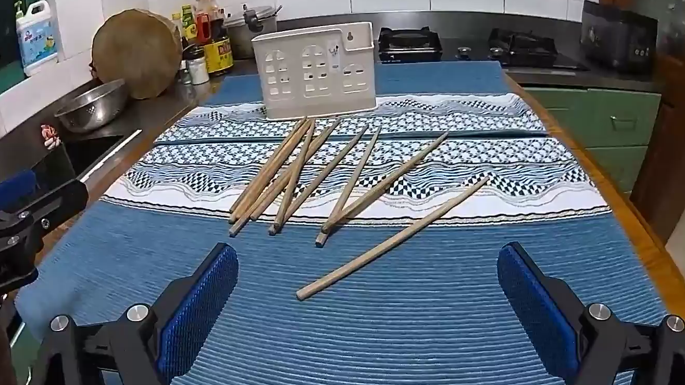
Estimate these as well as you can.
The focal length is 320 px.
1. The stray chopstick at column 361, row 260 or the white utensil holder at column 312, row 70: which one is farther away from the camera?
the white utensil holder
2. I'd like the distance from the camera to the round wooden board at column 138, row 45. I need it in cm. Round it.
77 centimetres
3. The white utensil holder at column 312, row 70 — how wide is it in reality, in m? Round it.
0.19 metres
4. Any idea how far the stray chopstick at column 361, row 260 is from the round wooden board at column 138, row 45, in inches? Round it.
38 inches
